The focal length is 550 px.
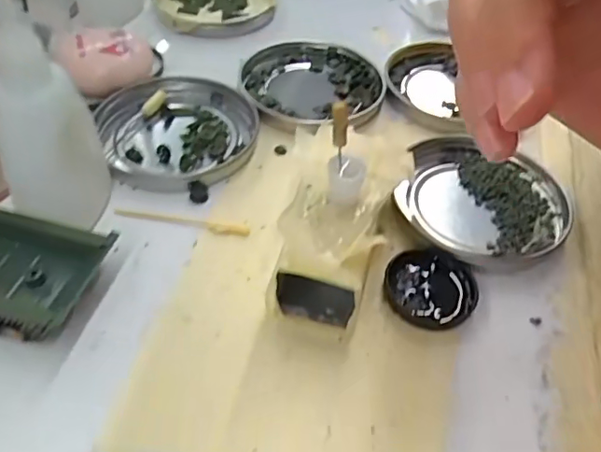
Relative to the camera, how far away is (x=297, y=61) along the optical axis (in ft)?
1.083

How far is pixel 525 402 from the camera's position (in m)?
0.192

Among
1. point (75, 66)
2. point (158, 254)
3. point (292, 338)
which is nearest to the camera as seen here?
point (292, 338)

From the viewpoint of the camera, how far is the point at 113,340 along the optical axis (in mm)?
200

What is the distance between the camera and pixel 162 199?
0.248 meters

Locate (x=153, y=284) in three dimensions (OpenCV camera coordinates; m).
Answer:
(-0.058, 0.023, 0.219)

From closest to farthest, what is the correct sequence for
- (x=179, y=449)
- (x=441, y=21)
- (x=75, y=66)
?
(x=179, y=449) < (x=75, y=66) < (x=441, y=21)

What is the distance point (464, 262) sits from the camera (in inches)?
9.01

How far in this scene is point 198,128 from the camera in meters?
0.281

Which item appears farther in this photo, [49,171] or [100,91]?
[100,91]

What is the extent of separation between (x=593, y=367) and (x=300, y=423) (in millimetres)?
110

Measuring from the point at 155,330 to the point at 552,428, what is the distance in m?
0.143

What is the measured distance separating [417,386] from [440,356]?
0.015m

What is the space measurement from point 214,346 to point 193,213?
2.58 inches

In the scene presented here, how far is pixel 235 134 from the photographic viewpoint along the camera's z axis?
0.280 meters

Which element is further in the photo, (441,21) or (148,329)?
(441,21)

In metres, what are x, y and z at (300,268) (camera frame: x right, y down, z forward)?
(0.000, 0.014, 0.186)

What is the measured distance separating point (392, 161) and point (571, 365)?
0.101m

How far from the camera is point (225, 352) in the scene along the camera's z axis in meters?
0.198

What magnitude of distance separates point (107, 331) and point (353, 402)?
92 millimetres

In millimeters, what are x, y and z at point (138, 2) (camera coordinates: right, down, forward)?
(-106, -147, 363)

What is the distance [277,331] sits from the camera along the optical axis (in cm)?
20.3

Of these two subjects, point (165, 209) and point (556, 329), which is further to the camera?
point (165, 209)
